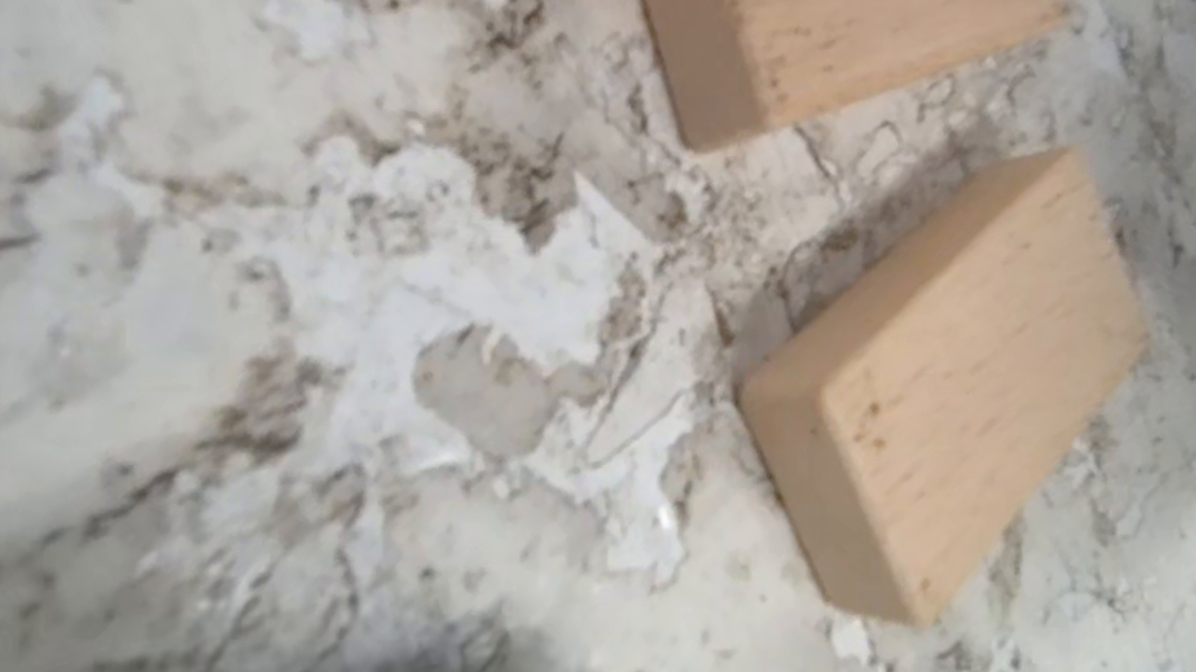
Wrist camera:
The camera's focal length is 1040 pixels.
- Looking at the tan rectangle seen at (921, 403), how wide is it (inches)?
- Close to 1.3 in.
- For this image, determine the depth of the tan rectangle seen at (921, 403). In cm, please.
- It's about 11.8 cm away.
